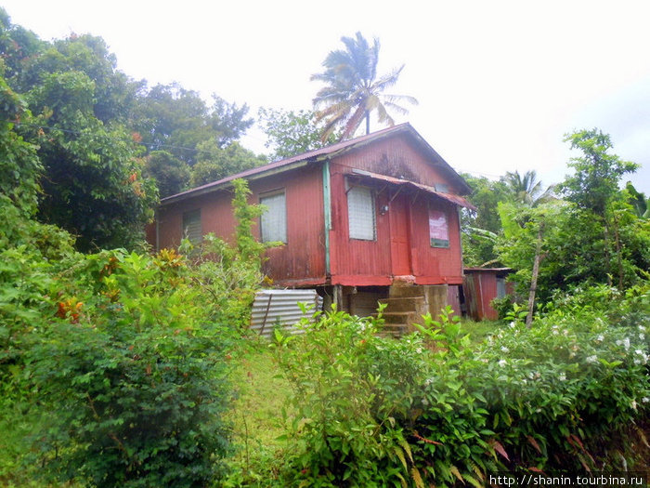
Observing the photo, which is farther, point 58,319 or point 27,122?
point 27,122

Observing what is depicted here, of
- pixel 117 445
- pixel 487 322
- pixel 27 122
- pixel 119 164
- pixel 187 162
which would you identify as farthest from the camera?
pixel 187 162

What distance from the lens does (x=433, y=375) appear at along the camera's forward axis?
297 cm

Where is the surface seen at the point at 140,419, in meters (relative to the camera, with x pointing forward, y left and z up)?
(2.26, 0.86, -0.82)

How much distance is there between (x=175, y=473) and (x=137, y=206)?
1107 centimetres

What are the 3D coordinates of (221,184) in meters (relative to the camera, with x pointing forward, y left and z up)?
(12.43, 2.65, 1.52)

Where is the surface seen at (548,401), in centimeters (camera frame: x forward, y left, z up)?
(317, -146, -103)

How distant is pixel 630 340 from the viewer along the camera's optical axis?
443cm

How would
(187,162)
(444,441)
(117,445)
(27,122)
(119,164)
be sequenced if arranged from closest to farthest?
(117,445)
(444,441)
(27,122)
(119,164)
(187,162)

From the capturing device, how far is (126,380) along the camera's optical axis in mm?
2283

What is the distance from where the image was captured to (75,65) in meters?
13.2

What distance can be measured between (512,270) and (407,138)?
942 cm

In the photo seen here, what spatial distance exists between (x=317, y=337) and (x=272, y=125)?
25.9m

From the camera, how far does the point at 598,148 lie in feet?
28.6

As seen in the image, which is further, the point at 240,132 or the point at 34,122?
the point at 240,132

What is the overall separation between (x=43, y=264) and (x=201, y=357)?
185cm

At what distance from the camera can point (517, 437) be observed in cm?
324

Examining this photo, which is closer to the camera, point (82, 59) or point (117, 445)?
point (117, 445)

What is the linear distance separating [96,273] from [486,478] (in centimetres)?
300

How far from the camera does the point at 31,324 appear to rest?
316 cm

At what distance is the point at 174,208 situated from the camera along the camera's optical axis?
1448 cm

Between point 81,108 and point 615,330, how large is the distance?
12.0 metres

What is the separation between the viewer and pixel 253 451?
3.44 metres
